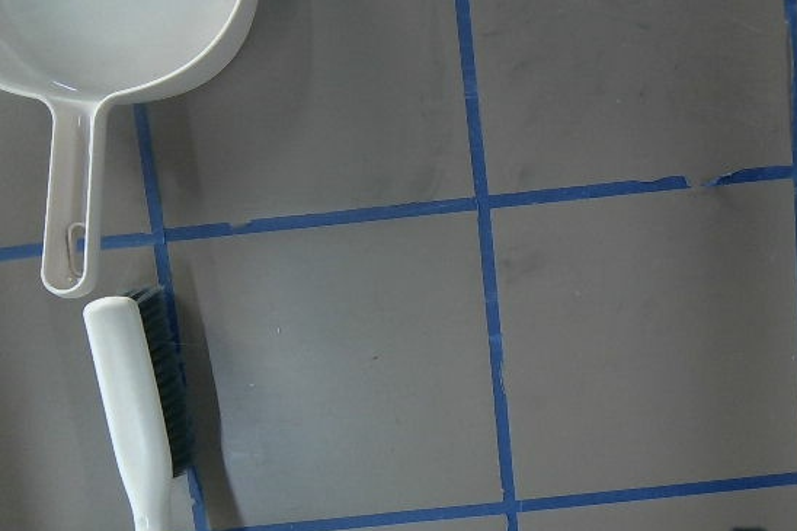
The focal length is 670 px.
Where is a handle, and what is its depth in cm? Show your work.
Location: (79, 124)
Endpoints: (70, 297), (79, 102)
Span in pixels = √((79 − 70)² + (297 − 102)²) = 195 px
Physical span ≈ 13.0 cm
Distance = focal length × physical span / span in pixels = 670 × 13.0 / 195 = 44.7 cm
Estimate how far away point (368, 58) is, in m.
0.488
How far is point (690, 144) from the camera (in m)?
0.496
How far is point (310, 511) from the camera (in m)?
0.530
